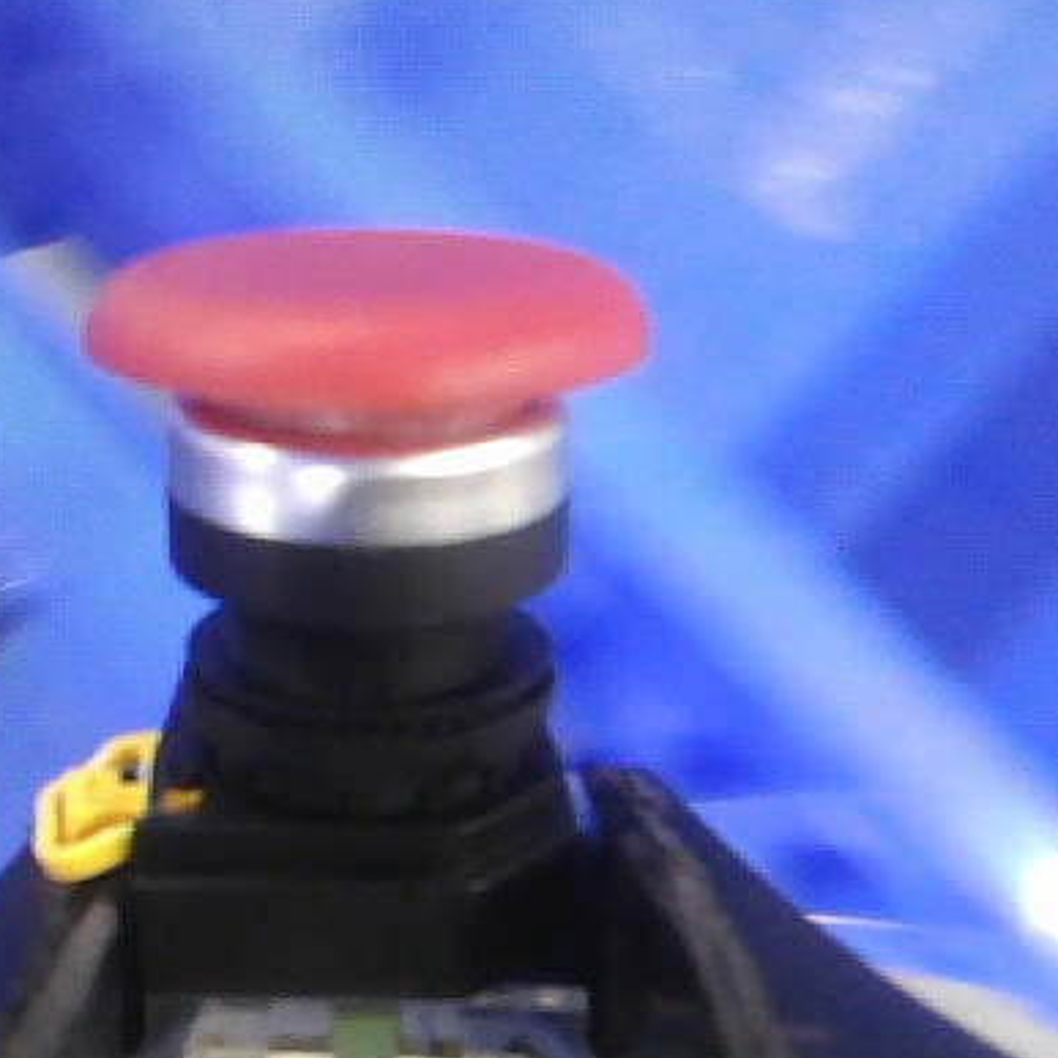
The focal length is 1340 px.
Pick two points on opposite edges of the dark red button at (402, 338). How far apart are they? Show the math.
Real size ≈ 4.0 cm
Opposite edges: (86, 338), (646, 338)
Size in the image = 646 − 86 = 560 px
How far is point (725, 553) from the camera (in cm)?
17.3
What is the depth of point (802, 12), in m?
0.401
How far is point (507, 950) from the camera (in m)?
0.102
